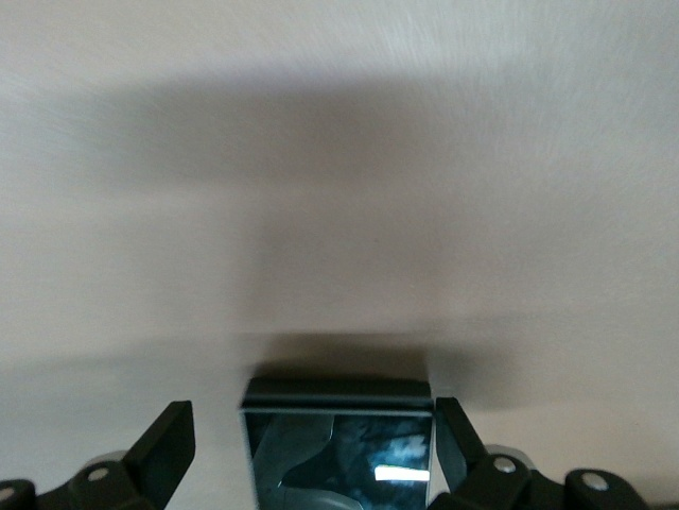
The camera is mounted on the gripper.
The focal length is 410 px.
1. How much distance separates the camera from the spot seen at 337,444, in mm? Just the number.
154
2. Answer this for the image: the surface at 286,267 closer to the camera than the surface at 255,40? Answer yes or no.
no
3. Is the camera closer to the surface at 556,448 than to the surface at 101,488? Answer yes or no.
no
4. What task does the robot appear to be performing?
The robot appears to be positioning its gripper around an item in order to grasp it.
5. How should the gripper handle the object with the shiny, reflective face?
It should grip the object gently by its sides and avoid scraping the glossy face.
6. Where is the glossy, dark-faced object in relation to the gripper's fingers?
Between the two fingers.
